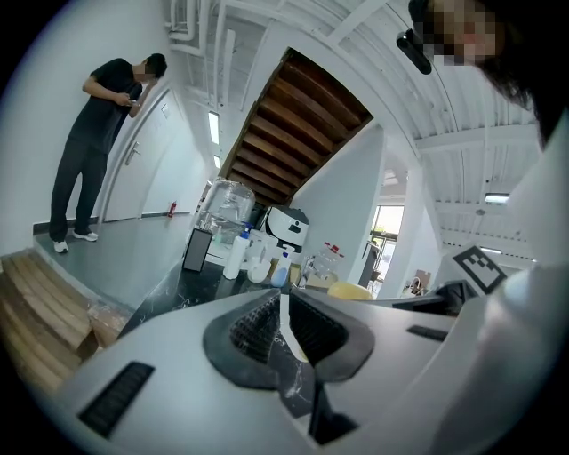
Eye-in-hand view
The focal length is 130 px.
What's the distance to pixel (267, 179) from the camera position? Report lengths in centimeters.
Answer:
About 228.0 centimeters from the camera.
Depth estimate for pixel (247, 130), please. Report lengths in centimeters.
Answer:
About 160.0 centimeters.
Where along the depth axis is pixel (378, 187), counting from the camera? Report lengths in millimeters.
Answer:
The depth is 1161 millimeters.
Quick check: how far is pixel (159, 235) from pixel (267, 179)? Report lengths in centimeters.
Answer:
Estimated: 234.1 centimeters.
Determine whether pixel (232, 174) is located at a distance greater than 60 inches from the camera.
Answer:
yes
